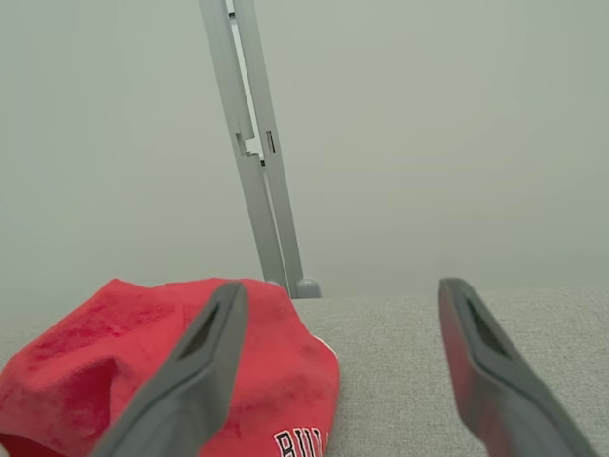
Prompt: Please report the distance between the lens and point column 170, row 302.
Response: It's about 0.234 m away.

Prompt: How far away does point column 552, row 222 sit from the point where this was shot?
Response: Maybe 0.741 m.

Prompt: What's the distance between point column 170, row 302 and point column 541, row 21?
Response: That's roughly 0.652 m.

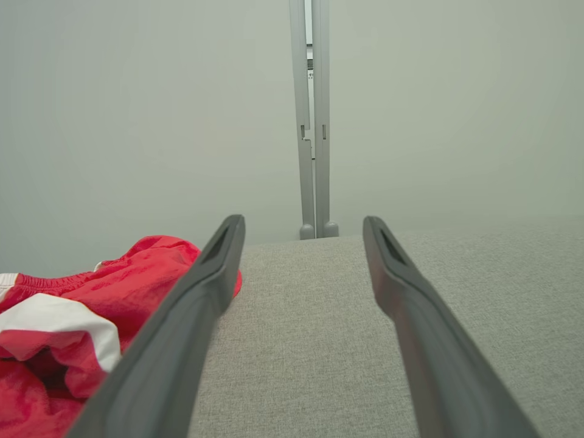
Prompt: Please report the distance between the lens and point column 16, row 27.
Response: It's about 0.563 m away.

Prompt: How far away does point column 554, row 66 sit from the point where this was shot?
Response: Maybe 0.700 m.

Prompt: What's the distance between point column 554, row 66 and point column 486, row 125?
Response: That's roughly 0.214 m.

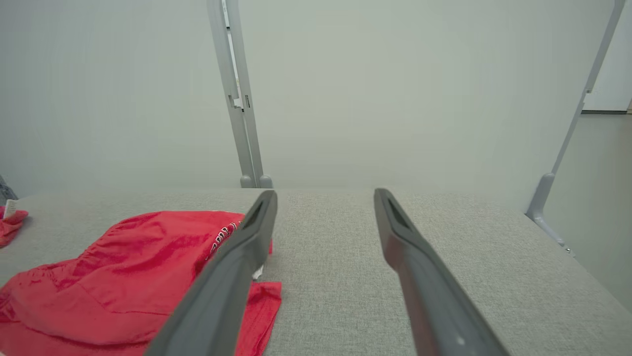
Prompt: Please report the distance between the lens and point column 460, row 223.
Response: It's about 0.372 m away.

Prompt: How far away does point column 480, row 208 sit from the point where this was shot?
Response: Maybe 0.415 m.

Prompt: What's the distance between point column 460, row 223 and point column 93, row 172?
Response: That's roughly 1.166 m.

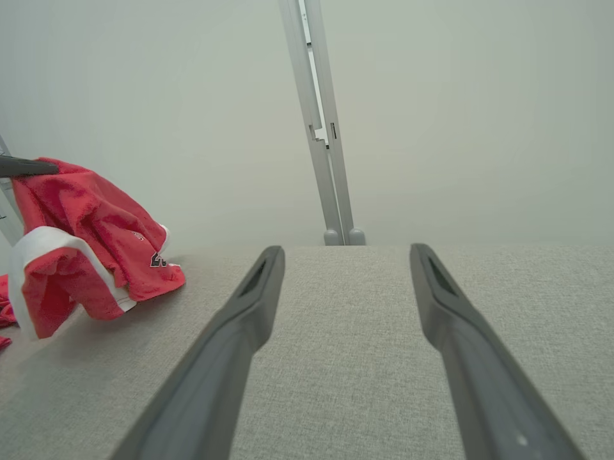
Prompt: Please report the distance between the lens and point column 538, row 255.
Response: It's about 0.349 m away.

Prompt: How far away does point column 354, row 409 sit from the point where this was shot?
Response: Maybe 0.225 m.

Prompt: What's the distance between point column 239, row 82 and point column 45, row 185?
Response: That's roughly 0.529 m.

